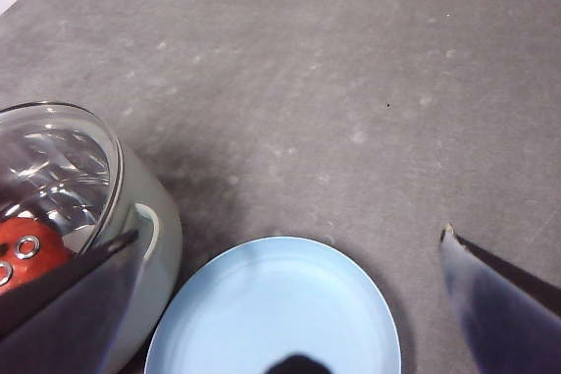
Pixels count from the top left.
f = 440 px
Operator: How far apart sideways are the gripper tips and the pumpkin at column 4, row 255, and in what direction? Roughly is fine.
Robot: left 0.22 meters
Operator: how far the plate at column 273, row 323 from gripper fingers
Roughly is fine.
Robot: 0.27 meters
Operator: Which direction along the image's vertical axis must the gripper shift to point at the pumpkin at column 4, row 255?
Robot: down
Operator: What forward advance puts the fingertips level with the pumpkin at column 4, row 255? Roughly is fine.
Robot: 0.18 meters
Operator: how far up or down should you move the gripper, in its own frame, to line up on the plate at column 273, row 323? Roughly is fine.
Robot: down 0.20 meters
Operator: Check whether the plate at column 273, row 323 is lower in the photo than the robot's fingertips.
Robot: yes
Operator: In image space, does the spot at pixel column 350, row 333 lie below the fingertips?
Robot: yes
